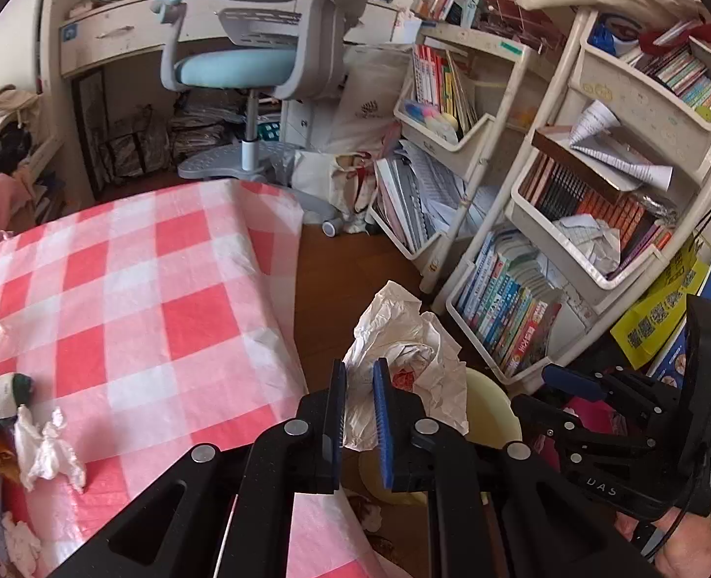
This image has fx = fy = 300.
The camera is separated from the spot at pixel [478, 220] by 0.65 metres.
In this image, the depth of the spot at pixel [255, 158] is roughly 0.76 metres.
The depth of the spot at pixel [536, 295] exceeds that of the spot at pixel [269, 346] by 0.38 metres.
Of the spot at pixel [108, 315] and the spot at pixel [576, 112], the one in front from the camera's view is the spot at pixel [108, 315].
Measured point to point, the spot at pixel [108, 315] and the spot at pixel [269, 346] are 0.15 metres apart.
The spot at pixel [406, 168] lies at roughly 0.75 metres from the camera.
